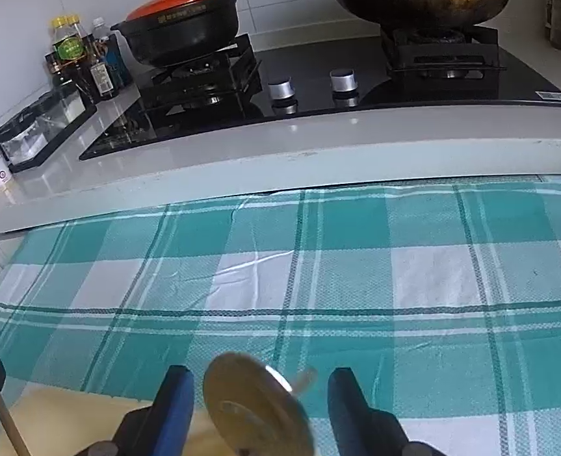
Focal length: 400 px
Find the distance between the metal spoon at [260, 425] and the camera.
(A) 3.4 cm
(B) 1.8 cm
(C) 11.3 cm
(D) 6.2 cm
(C)

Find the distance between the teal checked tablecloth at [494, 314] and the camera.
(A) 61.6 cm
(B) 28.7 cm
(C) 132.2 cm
(B)

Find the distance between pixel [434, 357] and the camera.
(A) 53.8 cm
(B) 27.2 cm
(B)

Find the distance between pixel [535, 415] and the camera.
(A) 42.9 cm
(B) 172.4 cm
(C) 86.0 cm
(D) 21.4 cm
(D)

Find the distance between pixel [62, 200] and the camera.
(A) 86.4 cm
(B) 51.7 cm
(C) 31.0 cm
(B)

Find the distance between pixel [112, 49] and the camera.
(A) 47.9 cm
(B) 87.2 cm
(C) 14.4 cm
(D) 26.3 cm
(B)

